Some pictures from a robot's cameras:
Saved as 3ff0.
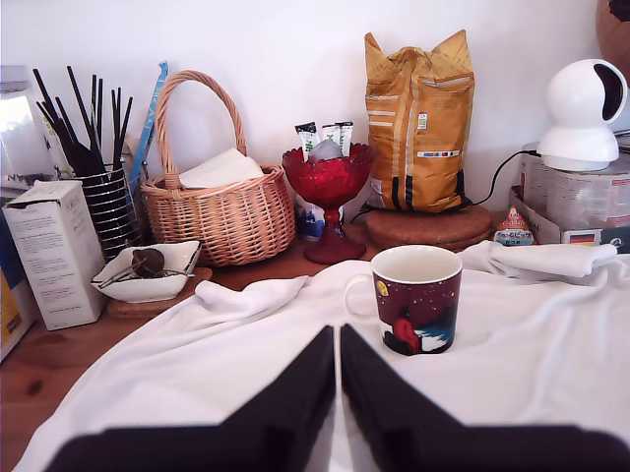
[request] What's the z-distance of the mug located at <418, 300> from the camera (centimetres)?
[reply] Depth: 38.4 centimeters.
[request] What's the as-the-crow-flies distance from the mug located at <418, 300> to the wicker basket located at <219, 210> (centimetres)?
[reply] Best guess: 30.6 centimeters.
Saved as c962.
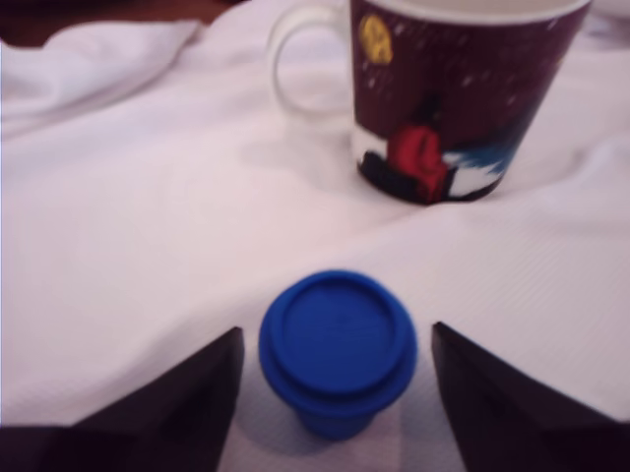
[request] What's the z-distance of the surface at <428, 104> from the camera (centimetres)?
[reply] The surface at <428, 104> sits about 14.9 centimeters away.
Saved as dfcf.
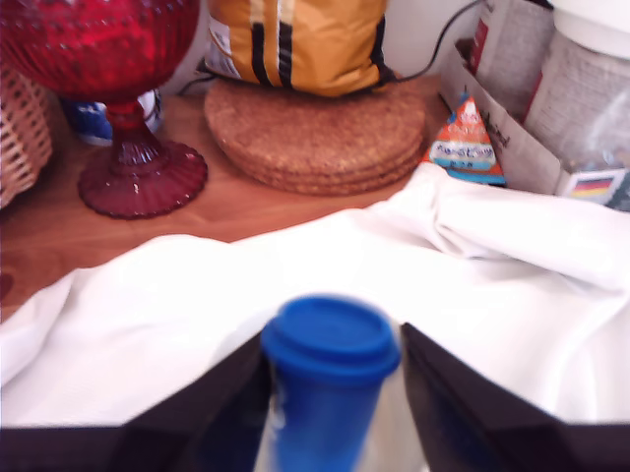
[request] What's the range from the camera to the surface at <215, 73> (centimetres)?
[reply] Maybe 39.5 centimeters.
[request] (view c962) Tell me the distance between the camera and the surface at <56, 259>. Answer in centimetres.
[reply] 16.2 centimeters.
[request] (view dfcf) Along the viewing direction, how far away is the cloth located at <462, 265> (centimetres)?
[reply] 28.2 centimeters or so.
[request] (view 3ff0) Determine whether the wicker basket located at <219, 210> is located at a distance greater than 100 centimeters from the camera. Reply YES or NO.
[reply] NO.
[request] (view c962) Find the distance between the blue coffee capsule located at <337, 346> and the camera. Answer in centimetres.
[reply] The blue coffee capsule located at <337, 346> sits about 10.1 centimeters away.
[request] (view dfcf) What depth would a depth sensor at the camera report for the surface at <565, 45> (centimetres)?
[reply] Estimated at 27.5 centimeters.
